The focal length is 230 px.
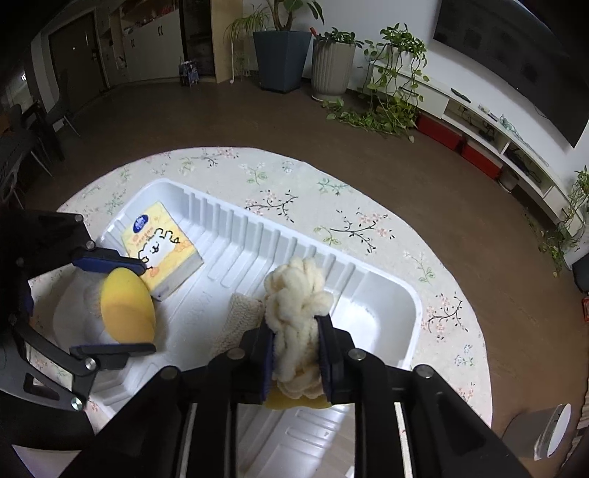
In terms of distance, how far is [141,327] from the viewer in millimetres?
115

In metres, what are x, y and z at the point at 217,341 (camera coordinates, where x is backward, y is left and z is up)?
(-0.133, 0.050, -0.056)

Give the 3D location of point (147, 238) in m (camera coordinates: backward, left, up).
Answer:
(-0.155, 0.119, 0.014)

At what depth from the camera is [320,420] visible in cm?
12.1

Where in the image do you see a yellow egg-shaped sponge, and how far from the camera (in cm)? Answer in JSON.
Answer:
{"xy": [124, 305], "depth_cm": 11.1}

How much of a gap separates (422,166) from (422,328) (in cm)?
119.6

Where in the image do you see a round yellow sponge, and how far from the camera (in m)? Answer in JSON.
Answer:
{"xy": [294, 402], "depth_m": 0.102}

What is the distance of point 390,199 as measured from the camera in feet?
2.891

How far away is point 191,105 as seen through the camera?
132.4 centimetres

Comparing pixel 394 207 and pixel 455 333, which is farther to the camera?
pixel 394 207

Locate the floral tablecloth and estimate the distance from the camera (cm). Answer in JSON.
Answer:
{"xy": [331, 206], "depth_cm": 21.4}

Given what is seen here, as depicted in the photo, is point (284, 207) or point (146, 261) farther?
point (284, 207)

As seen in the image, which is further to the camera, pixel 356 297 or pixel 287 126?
pixel 287 126

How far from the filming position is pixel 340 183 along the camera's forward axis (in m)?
0.232

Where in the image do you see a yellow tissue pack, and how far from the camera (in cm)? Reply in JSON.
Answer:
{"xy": [161, 247], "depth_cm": 15.2}

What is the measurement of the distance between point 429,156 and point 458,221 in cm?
50.4

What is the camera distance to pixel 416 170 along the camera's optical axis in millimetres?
1004

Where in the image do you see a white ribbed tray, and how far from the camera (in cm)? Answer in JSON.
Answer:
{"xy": [386, 295], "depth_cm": 15.3}

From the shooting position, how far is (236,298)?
0.469 feet

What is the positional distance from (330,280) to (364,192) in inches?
32.25

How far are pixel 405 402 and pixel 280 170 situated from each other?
0.768 feet

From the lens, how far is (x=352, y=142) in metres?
1.077

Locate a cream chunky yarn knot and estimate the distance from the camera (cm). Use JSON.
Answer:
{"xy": [294, 295], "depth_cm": 9.3}
